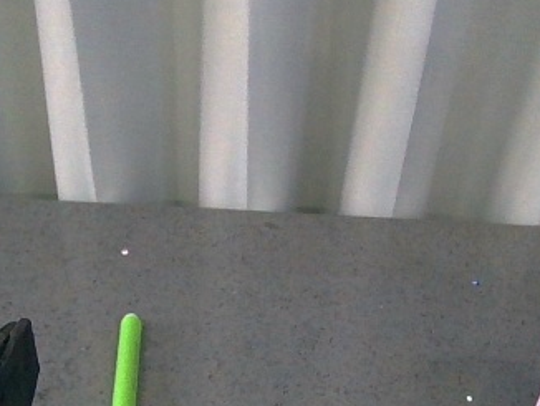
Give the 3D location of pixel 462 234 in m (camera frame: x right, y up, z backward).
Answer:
(0.189, -0.031, -0.660)

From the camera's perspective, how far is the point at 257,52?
1.862 feet

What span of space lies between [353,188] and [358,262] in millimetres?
98

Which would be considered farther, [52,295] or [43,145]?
[43,145]

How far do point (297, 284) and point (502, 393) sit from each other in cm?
18.3

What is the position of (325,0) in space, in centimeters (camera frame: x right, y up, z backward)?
(4.8, 17.7, -58.3)

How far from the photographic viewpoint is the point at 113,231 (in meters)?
0.621

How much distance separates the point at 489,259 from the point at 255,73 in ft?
0.907

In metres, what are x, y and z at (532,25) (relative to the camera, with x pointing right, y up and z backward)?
(0.240, 0.162, -0.617)

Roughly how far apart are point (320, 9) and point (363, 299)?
254mm

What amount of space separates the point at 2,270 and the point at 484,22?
0.479 m

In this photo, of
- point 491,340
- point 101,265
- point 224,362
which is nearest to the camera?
point 224,362

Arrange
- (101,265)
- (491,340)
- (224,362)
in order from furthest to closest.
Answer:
(101,265) > (491,340) > (224,362)

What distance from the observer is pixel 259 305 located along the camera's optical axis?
542 millimetres

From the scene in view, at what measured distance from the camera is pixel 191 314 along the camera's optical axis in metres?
0.526

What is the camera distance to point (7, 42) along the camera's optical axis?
1.991 ft

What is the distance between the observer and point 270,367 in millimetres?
484

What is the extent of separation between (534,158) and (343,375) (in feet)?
1.078

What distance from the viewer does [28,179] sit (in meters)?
0.693

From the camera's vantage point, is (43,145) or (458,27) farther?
(43,145)

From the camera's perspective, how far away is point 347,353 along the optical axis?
1.649 ft

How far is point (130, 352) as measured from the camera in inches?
18.47

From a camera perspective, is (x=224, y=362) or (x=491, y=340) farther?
(x=491, y=340)
